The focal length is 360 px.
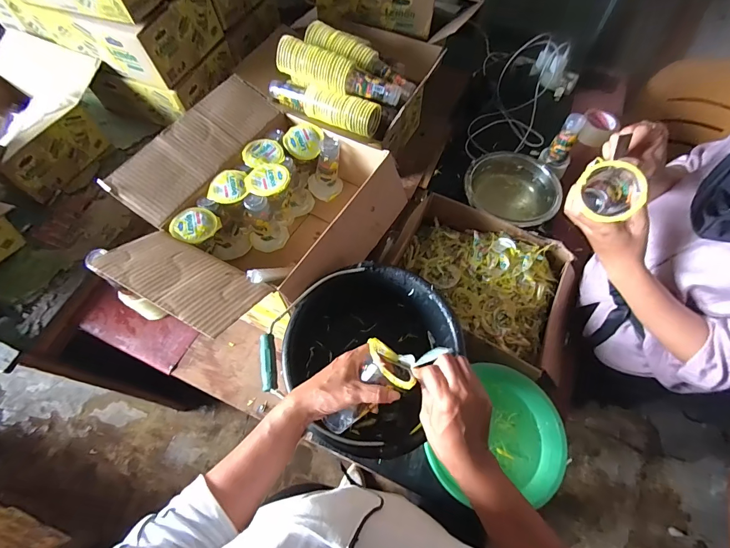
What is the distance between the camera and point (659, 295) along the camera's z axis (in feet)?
1.558

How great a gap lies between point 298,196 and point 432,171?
422mm

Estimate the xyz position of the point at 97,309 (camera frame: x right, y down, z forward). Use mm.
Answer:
(-594, 79, 788)

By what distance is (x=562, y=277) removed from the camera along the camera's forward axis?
71.3cm

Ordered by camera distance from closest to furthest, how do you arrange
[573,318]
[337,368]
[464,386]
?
[464,386], [337,368], [573,318]

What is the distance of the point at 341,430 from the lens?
470 mm

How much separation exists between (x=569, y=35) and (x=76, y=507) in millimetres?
2364

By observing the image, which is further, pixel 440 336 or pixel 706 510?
pixel 706 510

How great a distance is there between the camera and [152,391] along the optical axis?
100.3cm

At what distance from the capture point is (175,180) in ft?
2.020

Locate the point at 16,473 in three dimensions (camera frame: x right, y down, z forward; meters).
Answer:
(-1.275, 0.730, 1.302)

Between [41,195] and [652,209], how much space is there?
1.288 m

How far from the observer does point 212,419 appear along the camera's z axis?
4.359 ft

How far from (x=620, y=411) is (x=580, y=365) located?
82.6cm

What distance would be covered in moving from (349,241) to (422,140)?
547 mm

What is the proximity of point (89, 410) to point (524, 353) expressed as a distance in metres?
1.536

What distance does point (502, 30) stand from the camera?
1261 millimetres

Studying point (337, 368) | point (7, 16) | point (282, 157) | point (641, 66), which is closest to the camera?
point (337, 368)

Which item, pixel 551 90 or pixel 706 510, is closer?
pixel 551 90

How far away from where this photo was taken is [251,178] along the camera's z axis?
0.634 metres

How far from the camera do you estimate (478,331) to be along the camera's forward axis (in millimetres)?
683

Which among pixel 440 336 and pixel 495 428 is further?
pixel 495 428

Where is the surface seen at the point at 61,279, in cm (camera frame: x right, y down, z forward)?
(-66.9, 1.3, 78.3)
